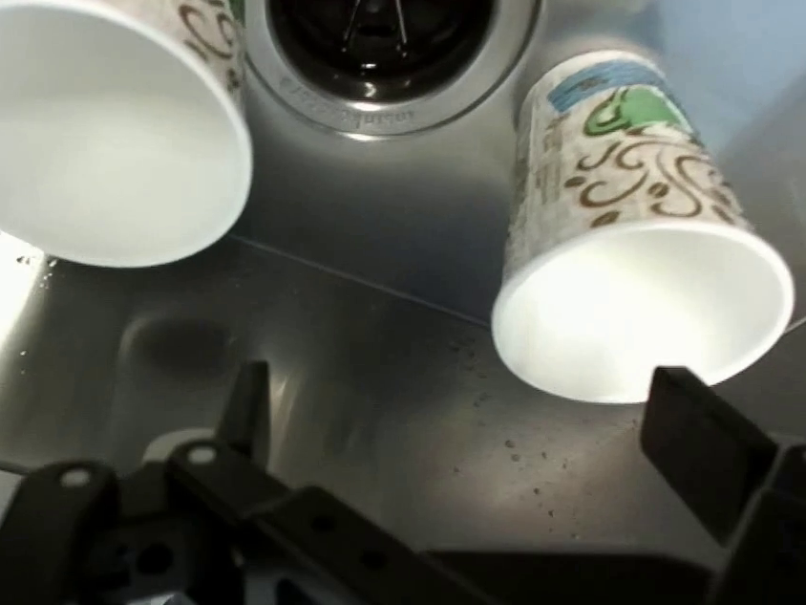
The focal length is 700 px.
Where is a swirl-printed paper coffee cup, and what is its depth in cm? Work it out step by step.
Location: (647, 286)
Edge pixels: (491, 321), (719, 172)
Size in the image = sqrt((719 - 491)**2 + (321 - 172)**2) = 272 px
Actual size ~ 8.1 cm
Depth = focal length * actual size / size in the image = 700 * 8.1 / 272 = 20.8 cm
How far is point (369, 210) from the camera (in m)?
0.346
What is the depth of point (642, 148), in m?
0.217
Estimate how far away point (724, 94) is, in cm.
29.1
